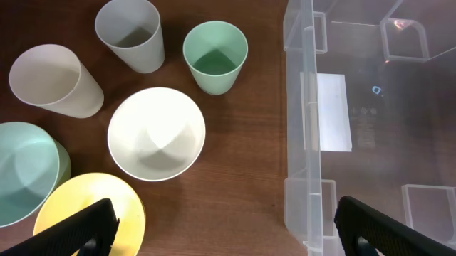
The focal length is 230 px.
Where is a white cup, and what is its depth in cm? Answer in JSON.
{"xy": [127, 21], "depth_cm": 31.9}
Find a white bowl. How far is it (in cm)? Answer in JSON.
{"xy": [157, 127], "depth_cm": 33.1}
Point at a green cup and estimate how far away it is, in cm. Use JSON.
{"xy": [216, 47], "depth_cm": 33.2}
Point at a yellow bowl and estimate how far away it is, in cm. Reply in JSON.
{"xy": [92, 187], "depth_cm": 28.7}
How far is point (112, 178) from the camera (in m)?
0.274
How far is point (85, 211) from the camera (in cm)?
7.9
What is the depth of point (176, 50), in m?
0.370
